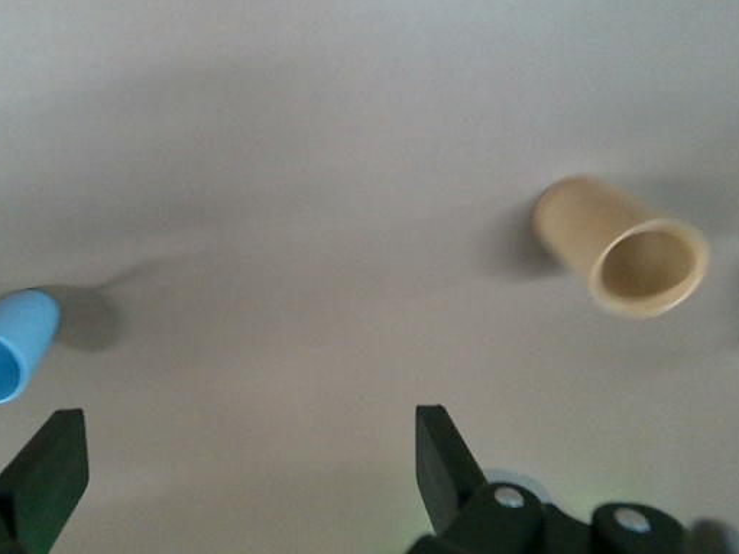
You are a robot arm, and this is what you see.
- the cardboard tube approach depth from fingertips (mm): 304
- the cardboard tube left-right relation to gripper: right
